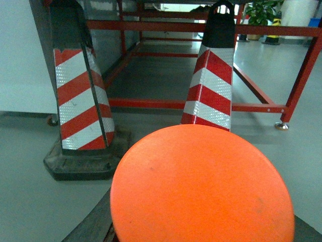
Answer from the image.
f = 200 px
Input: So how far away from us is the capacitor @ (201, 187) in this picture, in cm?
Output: About 7.1 centimetres
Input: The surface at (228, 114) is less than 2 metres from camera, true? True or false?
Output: True
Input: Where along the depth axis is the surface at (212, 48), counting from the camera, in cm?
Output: About 73.1 centimetres
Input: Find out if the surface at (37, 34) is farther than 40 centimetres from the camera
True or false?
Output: True
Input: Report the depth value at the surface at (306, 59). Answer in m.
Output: About 1.019 metres
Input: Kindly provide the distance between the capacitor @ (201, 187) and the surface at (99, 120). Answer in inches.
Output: About 31.0 inches
